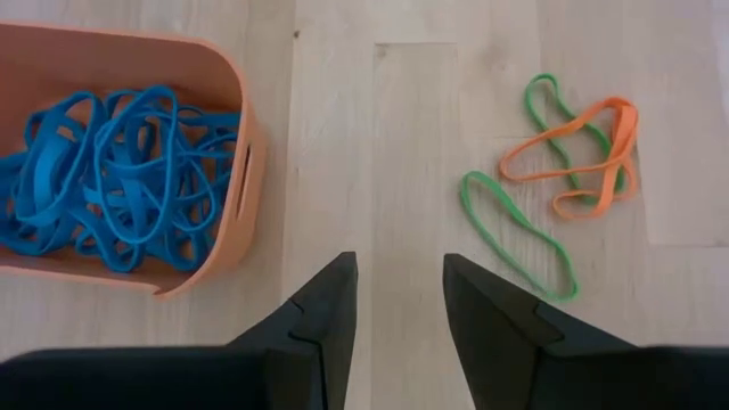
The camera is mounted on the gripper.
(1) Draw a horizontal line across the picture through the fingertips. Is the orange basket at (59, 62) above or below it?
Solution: Above.
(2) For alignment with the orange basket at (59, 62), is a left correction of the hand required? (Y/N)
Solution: Y.
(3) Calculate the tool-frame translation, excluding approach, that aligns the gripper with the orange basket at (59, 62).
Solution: Left 15.3 centimetres, up 5.9 centimetres.
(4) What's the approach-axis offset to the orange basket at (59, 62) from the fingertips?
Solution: 8.7 centimetres.
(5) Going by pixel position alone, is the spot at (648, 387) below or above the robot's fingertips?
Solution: Below.
